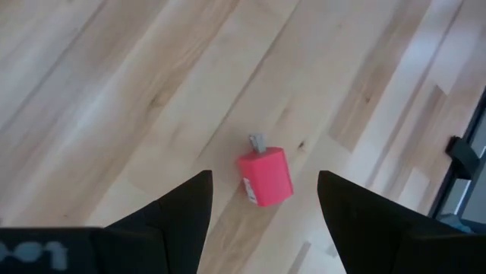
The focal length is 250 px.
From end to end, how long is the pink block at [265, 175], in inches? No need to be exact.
about 2 in
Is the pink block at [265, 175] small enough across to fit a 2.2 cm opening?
nope
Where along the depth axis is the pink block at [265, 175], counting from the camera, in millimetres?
about 189 mm
